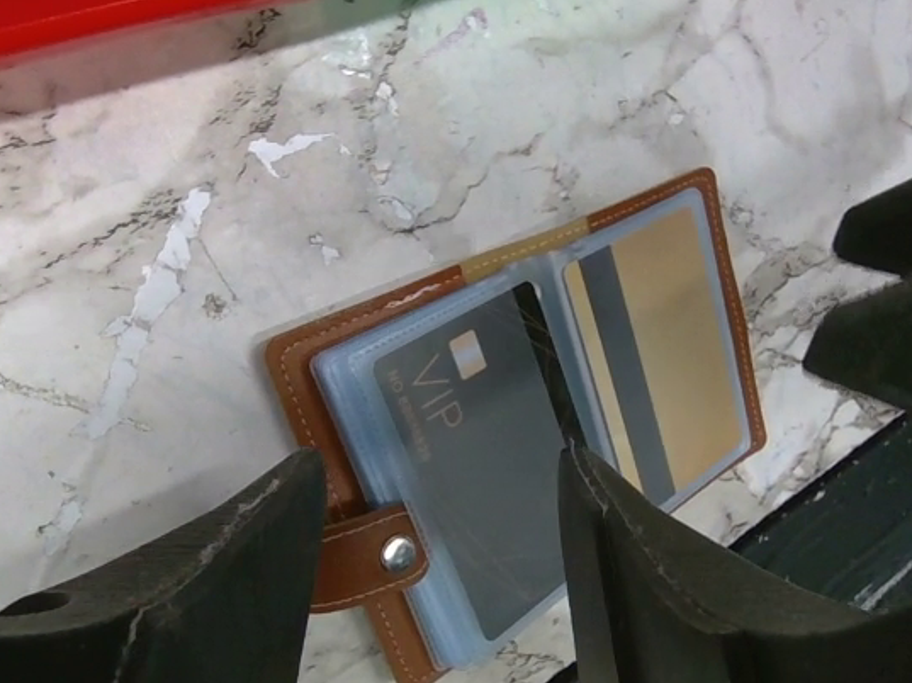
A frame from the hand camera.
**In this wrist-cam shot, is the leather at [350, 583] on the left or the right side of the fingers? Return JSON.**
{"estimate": "left"}

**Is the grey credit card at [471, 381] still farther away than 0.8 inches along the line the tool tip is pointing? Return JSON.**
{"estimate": true}

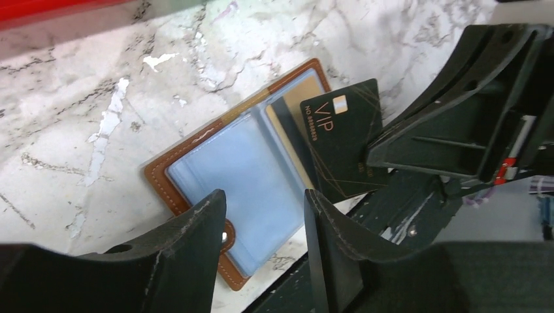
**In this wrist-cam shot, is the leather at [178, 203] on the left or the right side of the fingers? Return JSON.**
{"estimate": "left"}

